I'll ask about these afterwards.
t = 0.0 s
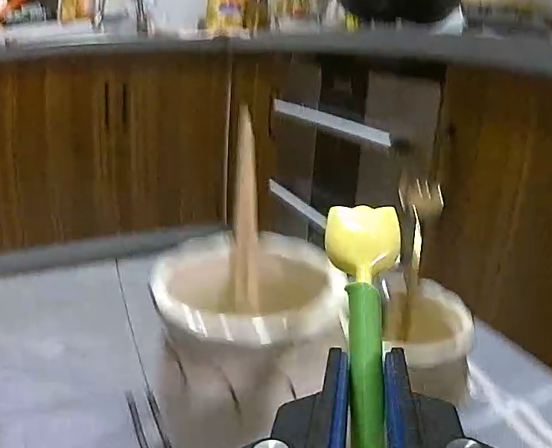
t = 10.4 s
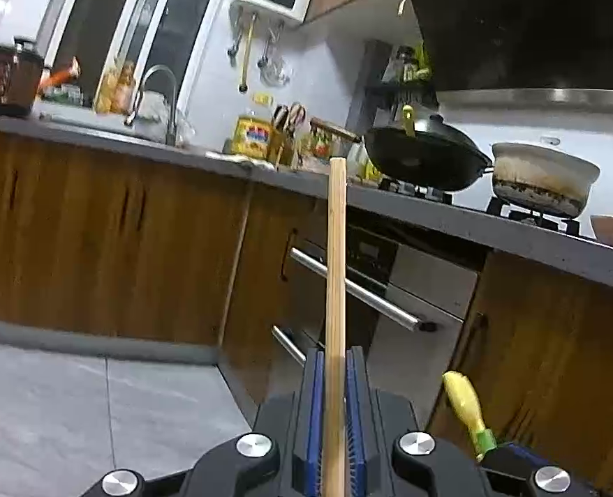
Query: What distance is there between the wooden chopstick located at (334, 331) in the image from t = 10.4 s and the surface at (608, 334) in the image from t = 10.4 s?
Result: 43.8 cm
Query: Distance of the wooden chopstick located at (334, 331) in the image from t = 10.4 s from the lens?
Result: 13.4 cm
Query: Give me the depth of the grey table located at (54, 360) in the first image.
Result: 109.2 cm
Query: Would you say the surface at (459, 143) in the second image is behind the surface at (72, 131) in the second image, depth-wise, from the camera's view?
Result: no
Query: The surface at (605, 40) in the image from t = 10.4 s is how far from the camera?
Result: 78.4 cm
